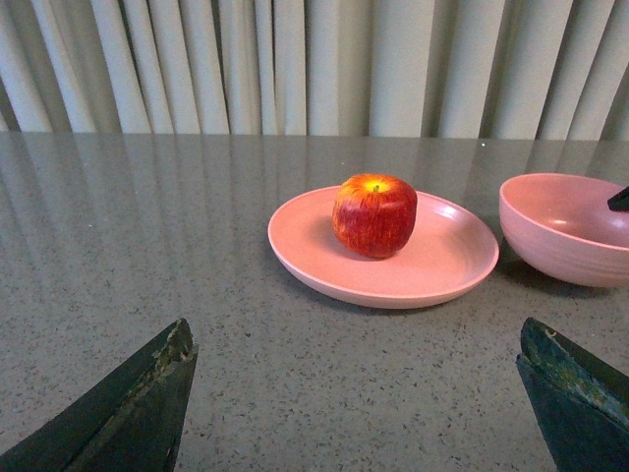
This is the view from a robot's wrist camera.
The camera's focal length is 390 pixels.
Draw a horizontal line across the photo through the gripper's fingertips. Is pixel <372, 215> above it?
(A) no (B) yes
B
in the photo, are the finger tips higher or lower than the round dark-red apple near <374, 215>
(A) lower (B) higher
A
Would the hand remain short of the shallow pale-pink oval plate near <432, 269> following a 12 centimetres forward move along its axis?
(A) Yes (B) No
A
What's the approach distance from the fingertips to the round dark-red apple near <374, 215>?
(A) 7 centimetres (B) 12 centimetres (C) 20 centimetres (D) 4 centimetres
C
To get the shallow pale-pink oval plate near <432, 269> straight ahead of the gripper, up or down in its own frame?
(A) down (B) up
A
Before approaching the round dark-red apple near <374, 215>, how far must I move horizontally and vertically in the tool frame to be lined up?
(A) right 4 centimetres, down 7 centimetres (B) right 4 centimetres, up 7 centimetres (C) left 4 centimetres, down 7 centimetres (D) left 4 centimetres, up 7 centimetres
A
